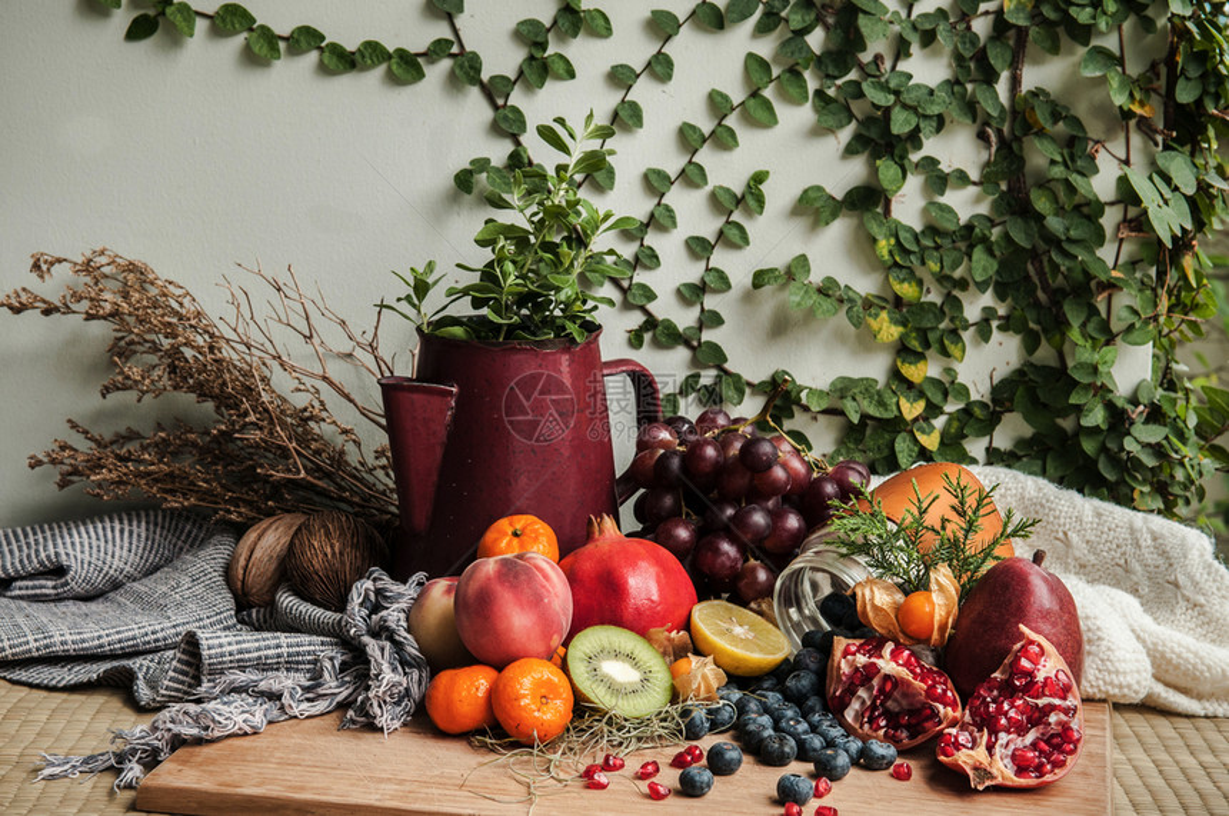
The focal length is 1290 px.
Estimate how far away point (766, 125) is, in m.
1.01
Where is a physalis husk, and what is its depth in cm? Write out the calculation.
Position in the image: (892, 598)
Endpoints: (858, 606), (959, 605)
Size in the image = √((959 − 858)² + (606 − 605)²) = 101 px
Physical size ≈ 5.9 cm
Depth = focal length × physical size / size in the image = 1290 × 5.9 / 101 = 75.4 cm
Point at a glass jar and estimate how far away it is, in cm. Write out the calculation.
Position in the image: (812, 585)
Endpoints: (783, 632), (833, 533)
Size in the image = √((833 − 783)² + (632 − 533)²) = 111 px
Physical size ≈ 7.1 cm
Depth = focal length × physical size / size in the image = 1290 × 7.1 / 111 = 82.5 cm
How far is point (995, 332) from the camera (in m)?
1.03
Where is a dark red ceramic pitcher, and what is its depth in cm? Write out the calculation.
Position in the image: (500, 443)
Endpoints: (397, 503), (640, 366)
Size in the image = √((640 − 397)² + (503 − 366)²) = 279 px
Physical size ≈ 18.5 cm
Depth = focal length × physical size / size in the image = 1290 × 18.5 / 279 = 85.5 cm
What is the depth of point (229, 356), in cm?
99.2
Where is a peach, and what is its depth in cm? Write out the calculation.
Position in the image: (513, 608)
Endpoints: (456, 626), (570, 589)
Size in the image = √((570 − 456)² + (626 − 589)²) = 120 px
Physical size ≈ 6.9 cm
Depth = focal length × physical size / size in the image = 1290 × 6.9 / 120 = 74.2 cm
